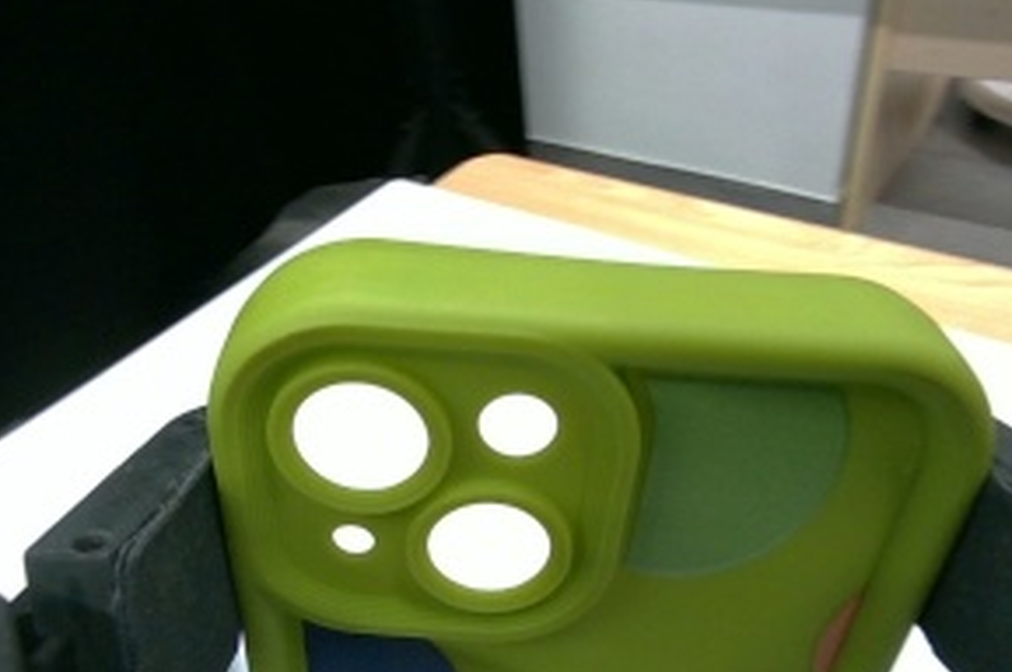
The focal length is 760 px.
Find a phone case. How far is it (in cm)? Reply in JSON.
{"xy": [600, 481], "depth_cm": 7.4}
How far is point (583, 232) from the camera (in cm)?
48.0
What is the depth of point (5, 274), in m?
1.021
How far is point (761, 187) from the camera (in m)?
1.549
